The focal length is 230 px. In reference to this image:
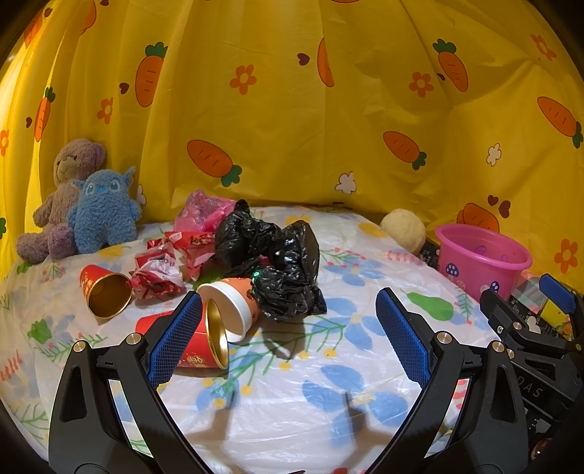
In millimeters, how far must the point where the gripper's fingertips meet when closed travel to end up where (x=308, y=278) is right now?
155

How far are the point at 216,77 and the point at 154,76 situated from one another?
0.550 ft

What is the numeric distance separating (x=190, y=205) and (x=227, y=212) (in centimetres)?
8.0

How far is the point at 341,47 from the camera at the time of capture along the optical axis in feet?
1.501

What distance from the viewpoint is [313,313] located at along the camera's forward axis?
0.917 ft

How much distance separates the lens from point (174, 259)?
0.286 meters

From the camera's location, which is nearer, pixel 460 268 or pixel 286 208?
pixel 460 268

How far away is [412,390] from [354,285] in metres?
0.198

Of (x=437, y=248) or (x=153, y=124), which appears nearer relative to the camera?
(x=153, y=124)

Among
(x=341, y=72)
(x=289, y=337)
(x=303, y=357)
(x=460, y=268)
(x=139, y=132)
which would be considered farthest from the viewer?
(x=341, y=72)

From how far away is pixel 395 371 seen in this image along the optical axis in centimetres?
18.6

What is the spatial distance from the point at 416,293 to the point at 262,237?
0.262 m

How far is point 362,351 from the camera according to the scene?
0.716 feet

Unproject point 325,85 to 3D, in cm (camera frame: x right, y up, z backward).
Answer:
(8.1, 32.5, -41.1)

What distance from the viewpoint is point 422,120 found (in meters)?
0.541

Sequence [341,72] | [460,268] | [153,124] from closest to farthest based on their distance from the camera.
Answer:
[460,268] → [153,124] → [341,72]

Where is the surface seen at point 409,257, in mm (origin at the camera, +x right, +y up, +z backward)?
(249, -51, -410)

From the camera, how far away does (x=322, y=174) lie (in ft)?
1.744

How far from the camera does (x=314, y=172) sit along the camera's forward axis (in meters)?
0.530

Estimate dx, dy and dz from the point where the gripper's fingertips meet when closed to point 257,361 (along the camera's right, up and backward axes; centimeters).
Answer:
(-3.3, -10.2, -7.6)

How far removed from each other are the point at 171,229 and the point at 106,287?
0.238 meters

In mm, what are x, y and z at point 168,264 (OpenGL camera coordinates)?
(-172, -47, -283)

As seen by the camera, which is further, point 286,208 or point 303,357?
point 286,208

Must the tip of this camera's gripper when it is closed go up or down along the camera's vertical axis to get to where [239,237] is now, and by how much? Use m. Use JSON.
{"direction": "up", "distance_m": 0.028}

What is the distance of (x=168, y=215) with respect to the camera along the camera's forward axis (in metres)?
0.494

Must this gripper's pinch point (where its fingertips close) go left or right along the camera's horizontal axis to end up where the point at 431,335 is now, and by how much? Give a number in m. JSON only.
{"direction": "right", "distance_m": 0.055}

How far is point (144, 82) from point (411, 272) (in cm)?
74.9
